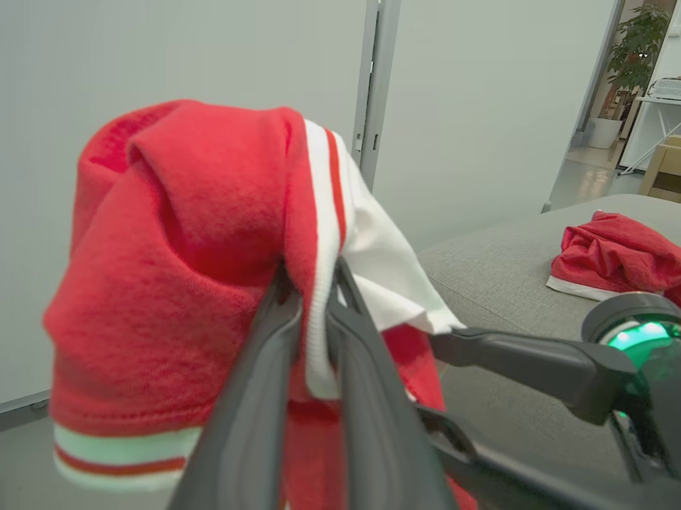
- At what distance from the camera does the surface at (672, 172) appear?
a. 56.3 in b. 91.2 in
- b
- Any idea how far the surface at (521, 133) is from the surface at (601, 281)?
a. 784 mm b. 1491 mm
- a
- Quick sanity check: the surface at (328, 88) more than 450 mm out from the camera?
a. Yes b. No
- a
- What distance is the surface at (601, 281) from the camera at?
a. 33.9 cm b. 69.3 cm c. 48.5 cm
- c
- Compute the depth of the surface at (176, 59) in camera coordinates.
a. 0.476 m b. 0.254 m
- a
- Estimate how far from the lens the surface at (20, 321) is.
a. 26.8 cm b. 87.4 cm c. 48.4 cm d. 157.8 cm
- c
